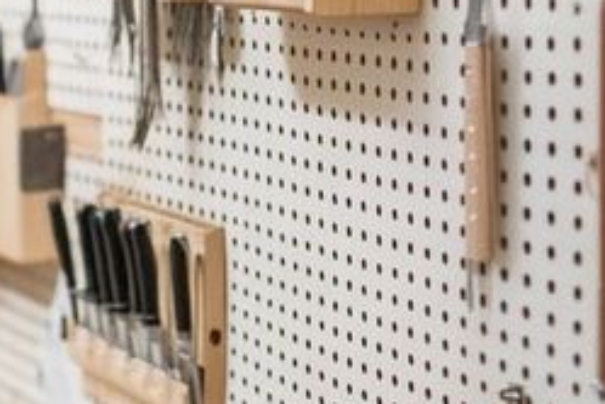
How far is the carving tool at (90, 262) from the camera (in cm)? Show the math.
Edge pixels: (88, 203), (96, 309)
Physical size across the line of sight ≈ 11.2 cm
Size in the image = √((96 − 88)² + (309 − 203)²) = 106 px
Focal length ≈ 2060 px
Depth = focal length × physical size / size in the image = 2060 × 11.2 / 106 = 217.7 cm
